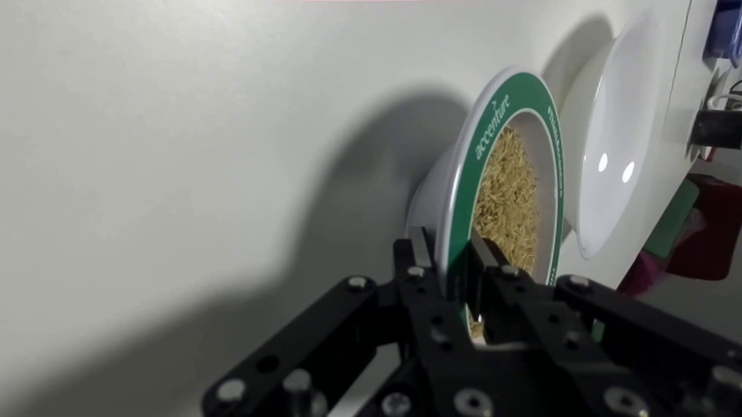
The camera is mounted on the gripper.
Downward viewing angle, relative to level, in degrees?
42
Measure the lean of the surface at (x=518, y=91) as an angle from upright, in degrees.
85
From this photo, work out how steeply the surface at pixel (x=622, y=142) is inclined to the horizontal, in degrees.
43
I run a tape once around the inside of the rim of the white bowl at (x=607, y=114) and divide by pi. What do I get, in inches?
8.4
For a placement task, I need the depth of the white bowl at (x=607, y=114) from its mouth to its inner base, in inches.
1.3
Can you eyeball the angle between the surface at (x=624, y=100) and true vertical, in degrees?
48
